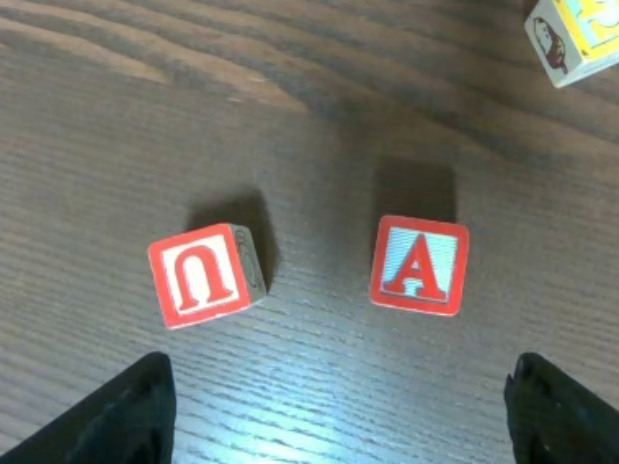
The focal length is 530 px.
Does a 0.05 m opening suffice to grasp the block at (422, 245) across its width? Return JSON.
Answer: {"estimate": true}
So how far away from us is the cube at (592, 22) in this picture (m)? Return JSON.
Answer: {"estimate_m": 0.180}
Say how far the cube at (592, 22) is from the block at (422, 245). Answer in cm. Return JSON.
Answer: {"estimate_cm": 9.6}
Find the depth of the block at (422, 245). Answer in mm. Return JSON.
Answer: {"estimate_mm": 176}
